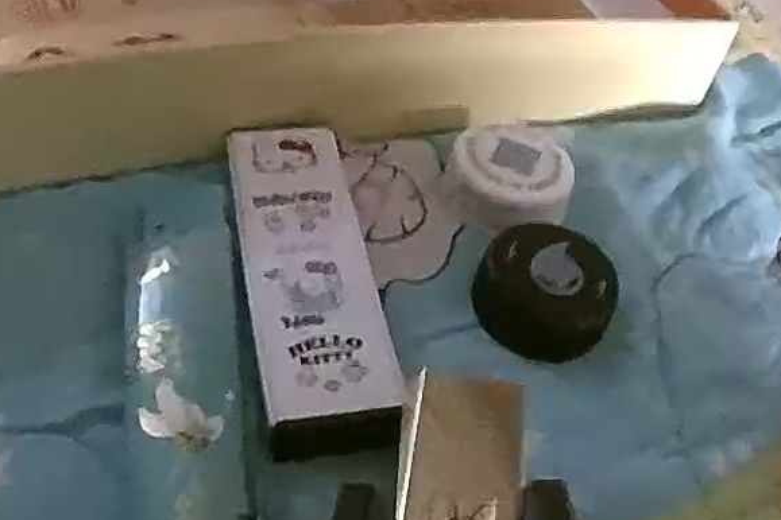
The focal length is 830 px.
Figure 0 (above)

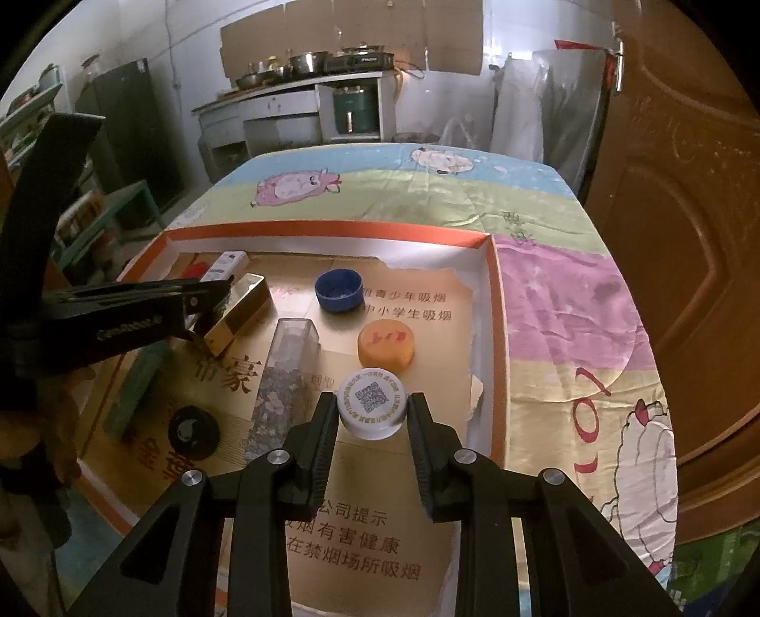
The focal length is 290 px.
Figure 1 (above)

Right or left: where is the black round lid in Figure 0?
Right

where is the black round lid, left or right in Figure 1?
Left

